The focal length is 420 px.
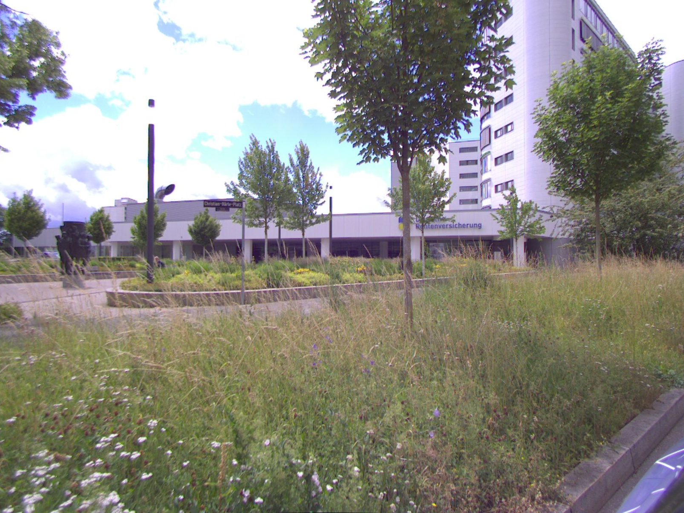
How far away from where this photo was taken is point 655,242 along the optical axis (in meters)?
18.3

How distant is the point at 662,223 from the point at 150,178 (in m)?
18.7

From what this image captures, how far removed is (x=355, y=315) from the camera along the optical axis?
7458mm

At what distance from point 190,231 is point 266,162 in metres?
24.2

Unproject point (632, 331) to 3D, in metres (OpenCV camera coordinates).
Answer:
(4.26, 1.06, 6.39)

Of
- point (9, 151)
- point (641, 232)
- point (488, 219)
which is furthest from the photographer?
point (488, 219)

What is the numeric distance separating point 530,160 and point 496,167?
617 centimetres

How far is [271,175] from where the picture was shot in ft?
67.3

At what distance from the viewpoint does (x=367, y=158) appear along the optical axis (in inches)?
248

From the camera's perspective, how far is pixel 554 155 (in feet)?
40.7

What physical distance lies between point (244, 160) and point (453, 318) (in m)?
16.0

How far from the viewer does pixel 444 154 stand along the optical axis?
5822 mm

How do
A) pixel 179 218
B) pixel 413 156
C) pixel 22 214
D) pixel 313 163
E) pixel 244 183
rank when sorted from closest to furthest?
1. pixel 413 156
2. pixel 244 183
3. pixel 313 163
4. pixel 22 214
5. pixel 179 218

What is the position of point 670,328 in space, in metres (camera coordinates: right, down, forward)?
(4.75, 0.99, 6.31)

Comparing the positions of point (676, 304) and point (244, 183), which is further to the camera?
point (244, 183)

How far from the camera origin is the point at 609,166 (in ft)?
37.2

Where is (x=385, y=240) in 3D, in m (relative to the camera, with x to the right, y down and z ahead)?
(5.39, -1.95, 53.54)

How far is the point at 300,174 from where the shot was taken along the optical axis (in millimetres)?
22445

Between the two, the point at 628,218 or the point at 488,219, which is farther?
the point at 488,219

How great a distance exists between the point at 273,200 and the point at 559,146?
41.5 feet

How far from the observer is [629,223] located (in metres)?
18.2

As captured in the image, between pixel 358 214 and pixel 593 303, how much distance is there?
38.2m

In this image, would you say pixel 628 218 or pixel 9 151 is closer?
pixel 9 151
